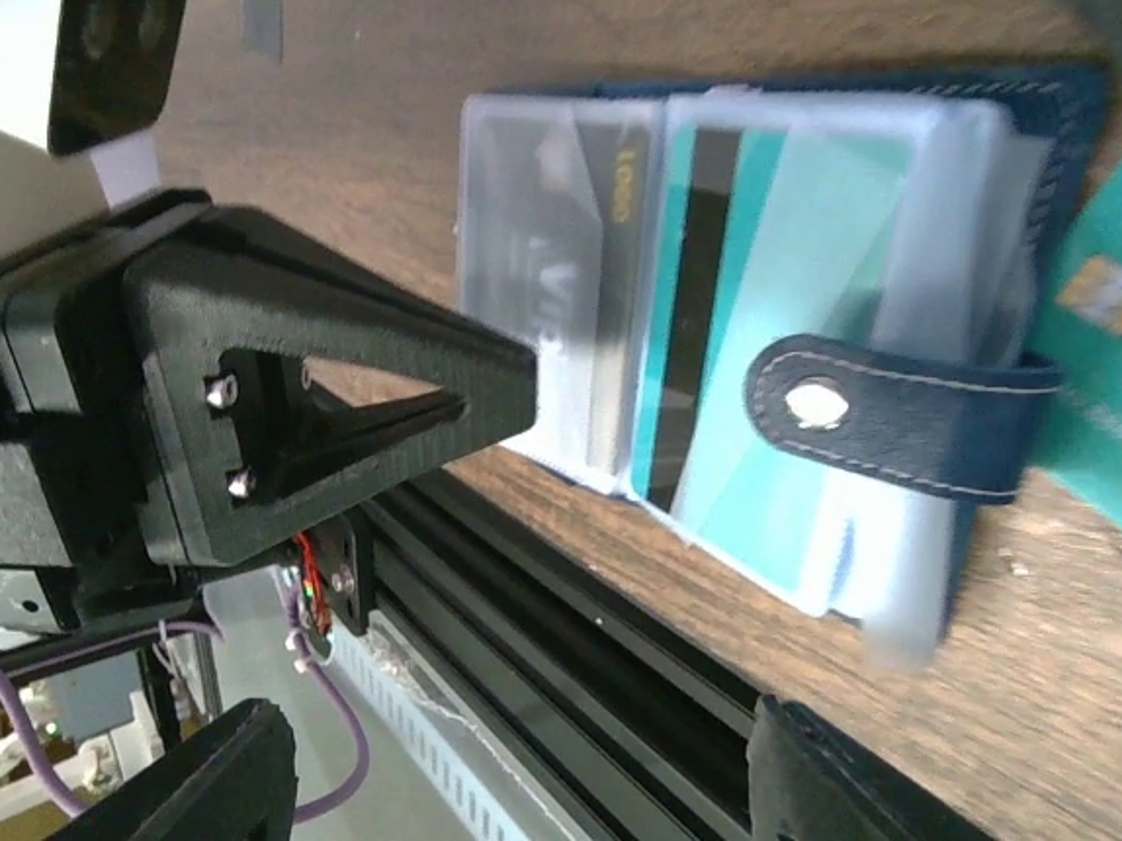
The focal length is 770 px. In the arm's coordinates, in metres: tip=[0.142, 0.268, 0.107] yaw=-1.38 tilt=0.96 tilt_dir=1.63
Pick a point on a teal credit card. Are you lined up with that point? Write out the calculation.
Teal credit card: pixel (1089, 313)
Where the gripper would land if lowered vertically: (878, 580)
Error right in the image: about 0.018 m
Error up in the image: about 0.049 m
Image right, in the arm's axes = (cos(yaw), sin(yaw)) = (cos(-1.38), sin(-1.38)) = (0.190, -0.982)
Image up, in the arm's axes = (-sin(yaw), cos(yaw)) = (0.982, 0.190)
Move = error right * image right + error up * image up = 0.018 * (0.190, -0.982) + 0.049 * (0.982, 0.190) = (0.052, -0.008) m
Goal = tip + move = (0.142, 0.268) + (0.052, -0.008) = (0.194, 0.260) m
Length of the move = sqrt(0.052^2 + (-0.008)^2) = 0.053 m
Lined up (within 0.02 m)? 0.053 >= 0.02, so no
